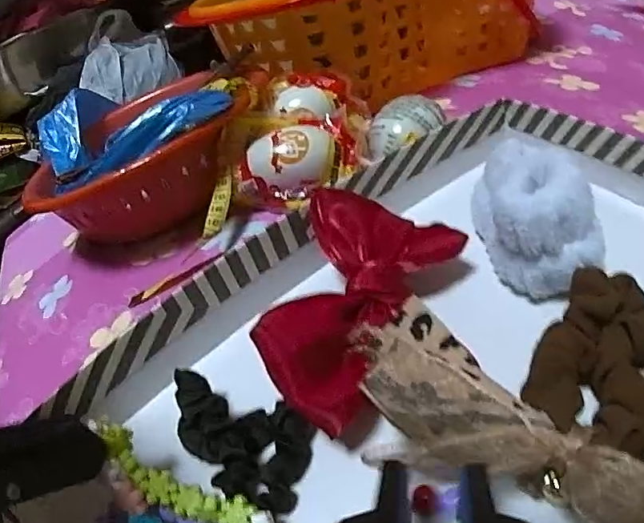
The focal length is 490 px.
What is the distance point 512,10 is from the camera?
1.242 feet

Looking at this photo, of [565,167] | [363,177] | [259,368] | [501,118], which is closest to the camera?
[565,167]

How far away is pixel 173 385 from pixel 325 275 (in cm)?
8.8

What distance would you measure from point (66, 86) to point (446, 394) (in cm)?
105.3

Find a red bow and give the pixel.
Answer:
[351, 315]

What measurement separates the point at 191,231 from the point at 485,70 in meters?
0.296

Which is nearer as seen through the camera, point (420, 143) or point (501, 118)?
point (420, 143)

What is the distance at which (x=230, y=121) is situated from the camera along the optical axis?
0.284 m

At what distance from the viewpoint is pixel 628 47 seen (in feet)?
1.344

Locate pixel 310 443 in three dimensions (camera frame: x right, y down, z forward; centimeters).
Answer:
(-0.6, 6.4, 16.6)

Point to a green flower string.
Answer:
(167, 484)

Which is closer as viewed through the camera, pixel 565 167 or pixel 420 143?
pixel 565 167

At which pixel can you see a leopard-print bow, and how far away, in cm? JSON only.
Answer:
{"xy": [527, 437], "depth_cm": 11.3}

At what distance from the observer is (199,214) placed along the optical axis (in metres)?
0.326

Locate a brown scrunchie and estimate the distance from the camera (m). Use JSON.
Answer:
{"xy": [601, 347], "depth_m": 0.135}

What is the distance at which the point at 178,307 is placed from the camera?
0.201 m

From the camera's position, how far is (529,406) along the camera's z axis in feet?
0.402

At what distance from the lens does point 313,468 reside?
159 millimetres

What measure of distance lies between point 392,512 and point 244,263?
0.141 m

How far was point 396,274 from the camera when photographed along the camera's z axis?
188 millimetres

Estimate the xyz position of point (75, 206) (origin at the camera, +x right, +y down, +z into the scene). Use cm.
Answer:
(-14.9, -3.8, 26.9)
